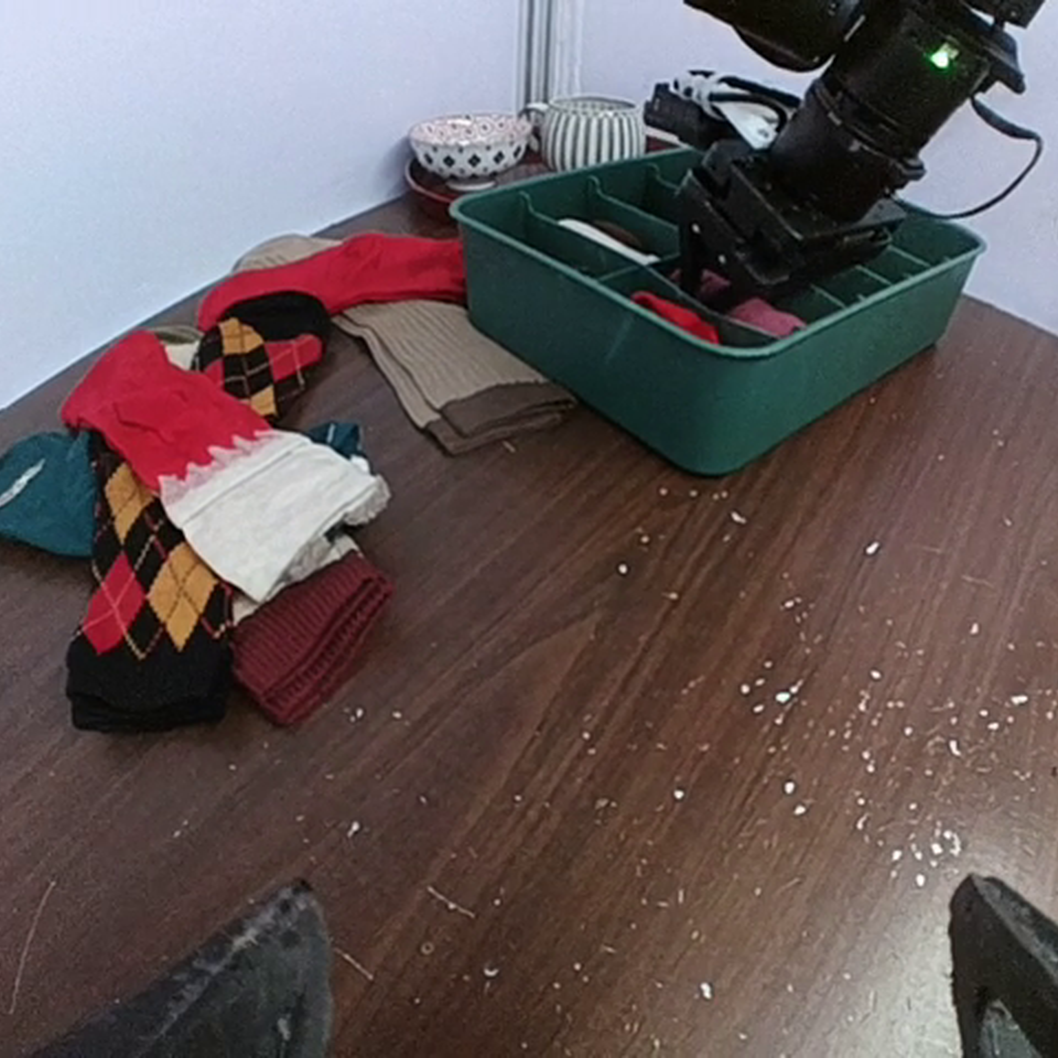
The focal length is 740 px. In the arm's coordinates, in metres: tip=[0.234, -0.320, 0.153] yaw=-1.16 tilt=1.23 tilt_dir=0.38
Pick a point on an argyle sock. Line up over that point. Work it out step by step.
Argyle sock: at (150, 651)
Where the gripper would land: (605, 1048)
Error right in the picture ≈ -0.193 m
Error up in the picture ≈ 0.123 m
Picture right, in the arm's axes = (cos(yaw), sin(yaw)) = (cos(-1.16), sin(-1.16)) = (0.399, -0.917)
Picture up, in the arm's axes = (-sin(yaw), cos(yaw)) = (0.917, 0.399)
Move = error right · picture right + error up · picture up = -0.193 · (0.399, -0.917) + 0.123 · (0.917, 0.399) = (0.036, 0.226) m
Goal = tip + move = (0.234, -0.320) + (0.036, 0.226) = (0.270, -0.094) m
Length of the move = √(0.036² + 0.226²) = 0.229 m
Lined up already (within 0.02 m)? 0.229 ≥ 0.02, so no
